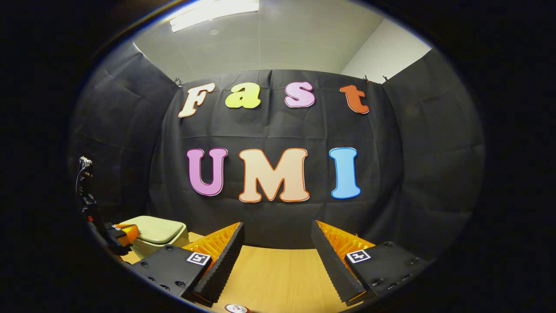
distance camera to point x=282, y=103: 79.0 cm
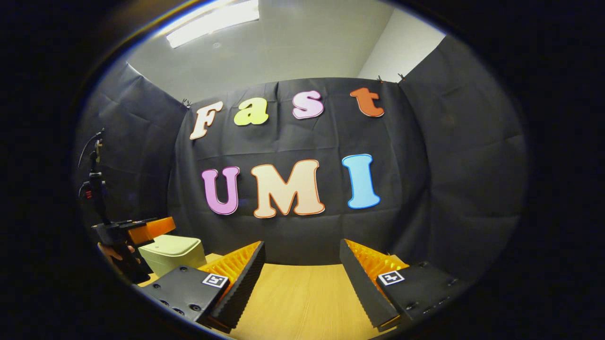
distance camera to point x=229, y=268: 8.6 cm
